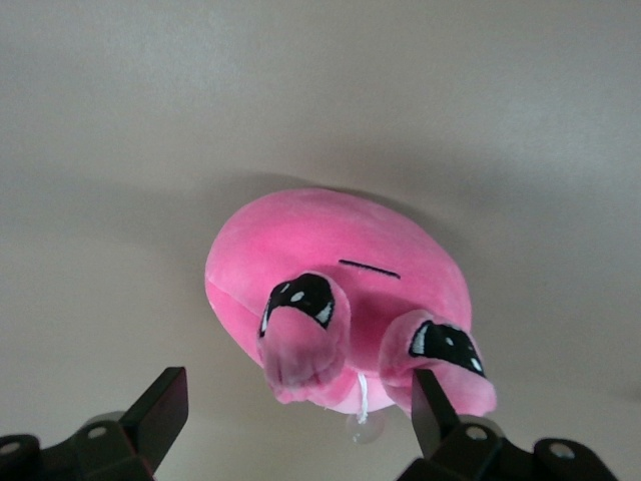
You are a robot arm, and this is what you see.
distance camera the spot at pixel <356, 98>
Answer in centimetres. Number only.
30.5

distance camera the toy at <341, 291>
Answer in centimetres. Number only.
18.7

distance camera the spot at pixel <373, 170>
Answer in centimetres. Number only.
32.4

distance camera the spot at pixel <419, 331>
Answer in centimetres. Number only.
18.2

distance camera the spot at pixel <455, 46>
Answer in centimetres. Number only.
29.3

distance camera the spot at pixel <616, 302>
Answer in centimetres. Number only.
37.0

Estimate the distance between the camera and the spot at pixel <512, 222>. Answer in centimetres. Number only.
34.2

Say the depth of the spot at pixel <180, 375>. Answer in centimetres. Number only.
14.5

